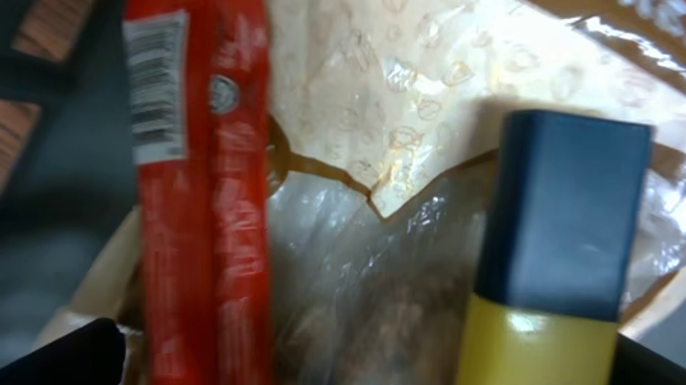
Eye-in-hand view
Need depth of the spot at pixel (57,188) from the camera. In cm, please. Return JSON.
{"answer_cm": 9.9}
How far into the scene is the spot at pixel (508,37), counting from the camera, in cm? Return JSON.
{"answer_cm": 8.1}
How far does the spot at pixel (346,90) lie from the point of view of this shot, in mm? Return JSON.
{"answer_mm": 81}
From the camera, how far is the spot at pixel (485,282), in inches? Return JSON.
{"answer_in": 2.7}
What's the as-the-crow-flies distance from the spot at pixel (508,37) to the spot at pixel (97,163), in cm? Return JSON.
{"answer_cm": 9.8}
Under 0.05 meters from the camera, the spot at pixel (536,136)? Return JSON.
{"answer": false}
